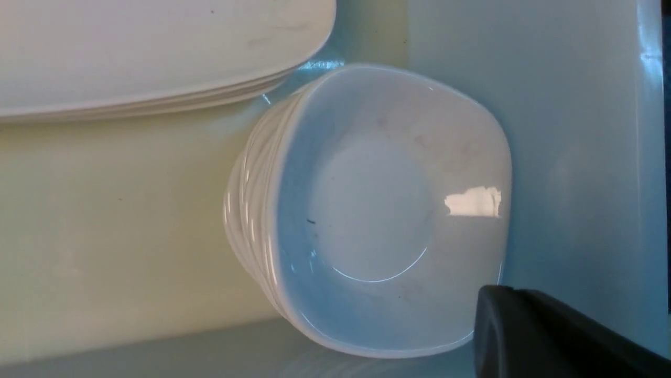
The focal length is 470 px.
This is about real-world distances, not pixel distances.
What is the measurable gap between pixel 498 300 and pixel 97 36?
19.8 cm

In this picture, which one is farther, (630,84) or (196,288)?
(196,288)

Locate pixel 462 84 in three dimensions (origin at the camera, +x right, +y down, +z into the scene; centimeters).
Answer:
(7.5, -6.6, 28.7)

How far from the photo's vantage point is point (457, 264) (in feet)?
0.797

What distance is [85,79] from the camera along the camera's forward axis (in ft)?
0.667

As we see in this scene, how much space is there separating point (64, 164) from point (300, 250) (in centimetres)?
12.3

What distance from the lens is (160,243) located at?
24.5 cm

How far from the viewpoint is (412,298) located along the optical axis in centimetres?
23.3

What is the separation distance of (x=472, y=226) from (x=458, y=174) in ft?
0.092

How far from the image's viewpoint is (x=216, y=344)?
0.255 metres

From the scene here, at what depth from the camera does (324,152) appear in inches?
8.62

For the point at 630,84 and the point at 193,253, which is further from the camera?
the point at 193,253

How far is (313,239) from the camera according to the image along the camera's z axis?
0.705ft

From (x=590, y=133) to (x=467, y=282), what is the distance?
0.091 metres

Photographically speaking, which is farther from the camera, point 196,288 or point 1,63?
point 196,288

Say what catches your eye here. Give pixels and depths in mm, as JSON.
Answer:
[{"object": "top plate", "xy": [157, 47], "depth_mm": 217}, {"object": "dishes", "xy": [447, 301], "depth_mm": 232}]

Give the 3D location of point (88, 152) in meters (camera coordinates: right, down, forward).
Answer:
(-0.121, -0.021, 0.232)

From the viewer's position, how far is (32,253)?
0.222 m
